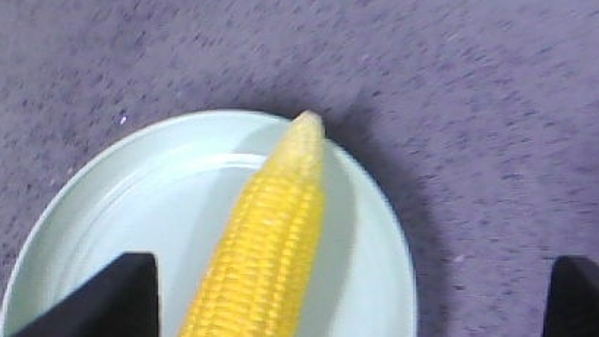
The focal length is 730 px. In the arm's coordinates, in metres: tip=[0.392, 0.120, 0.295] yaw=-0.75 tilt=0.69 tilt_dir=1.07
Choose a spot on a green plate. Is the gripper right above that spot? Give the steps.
Green plate: at (157, 194)
Spot straight below the gripper: (445, 333)
Gap right in the picture ≈ -0.143 m
Gap up in the picture ≈ 0.067 m
Picture right, in the arm's axes = (cos(yaw), sin(yaw)) = (cos(-0.75), sin(-0.75)) = (0.732, -0.682)
Picture up, in the arm's axes = (-sin(yaw), cos(yaw)) = (0.682, 0.732)
Move = gap right · picture right + gap up · picture up = -0.143 · (0.732, -0.682) + 0.067 · (0.682, 0.732) = (-0.059, 0.147) m
Goal = tip + move = (0.392, 0.120) + (-0.059, 0.147) = (0.333, 0.267) m
Length of the move = √((-0.059)² + 0.147²) = 0.158 m
Lined up (within 0.02 m)? 0.158 ≥ 0.02, so no
